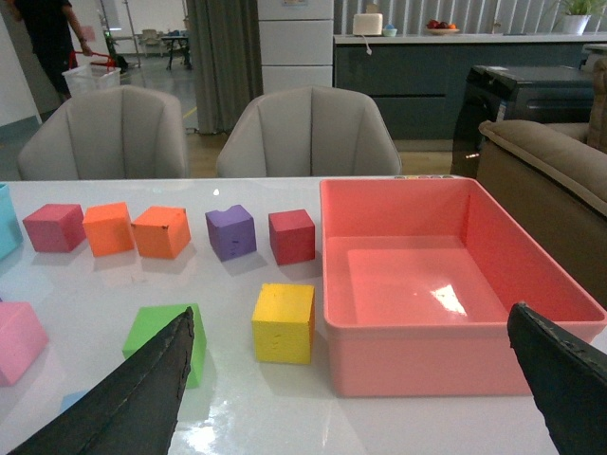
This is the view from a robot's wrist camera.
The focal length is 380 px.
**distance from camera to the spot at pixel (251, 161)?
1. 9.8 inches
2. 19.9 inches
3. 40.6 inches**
3

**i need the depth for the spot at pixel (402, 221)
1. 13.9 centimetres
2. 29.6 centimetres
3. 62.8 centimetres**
3

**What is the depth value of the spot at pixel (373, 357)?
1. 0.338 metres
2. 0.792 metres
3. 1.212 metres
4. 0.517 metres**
1

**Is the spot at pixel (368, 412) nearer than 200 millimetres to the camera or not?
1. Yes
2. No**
2

